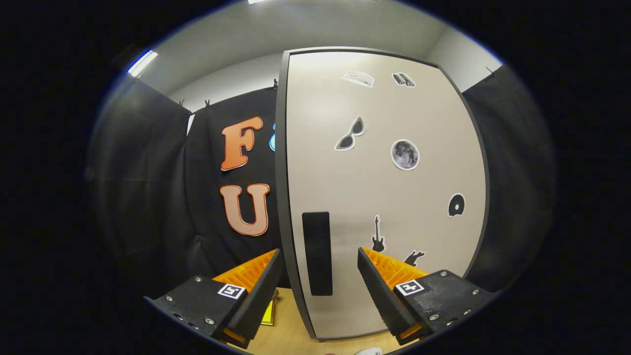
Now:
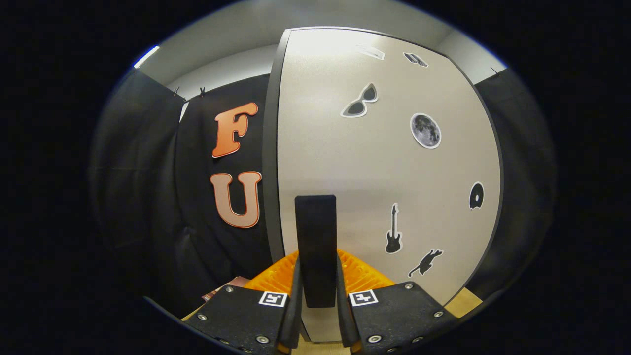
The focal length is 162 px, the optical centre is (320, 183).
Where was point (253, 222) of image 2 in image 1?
[262, 230]
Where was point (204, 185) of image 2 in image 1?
[214, 196]
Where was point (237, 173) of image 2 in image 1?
[246, 185]
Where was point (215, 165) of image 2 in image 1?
[224, 178]
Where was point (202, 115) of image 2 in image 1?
[209, 128]
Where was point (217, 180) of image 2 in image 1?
[226, 192]
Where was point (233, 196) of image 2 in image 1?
[243, 206]
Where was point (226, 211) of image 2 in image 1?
[236, 221]
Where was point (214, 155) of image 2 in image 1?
[223, 168]
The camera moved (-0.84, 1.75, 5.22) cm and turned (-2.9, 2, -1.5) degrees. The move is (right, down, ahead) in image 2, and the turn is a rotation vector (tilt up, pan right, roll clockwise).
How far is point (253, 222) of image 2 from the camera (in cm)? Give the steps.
Same point in image 1: (262, 230)
Lens distortion: too large to triangulate
Depth by eye ~ 71.2 cm
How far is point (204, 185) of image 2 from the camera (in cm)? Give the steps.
Same point in image 1: (214, 196)
Lens distortion: too large to triangulate
Depth by eye ~ 72.3 cm
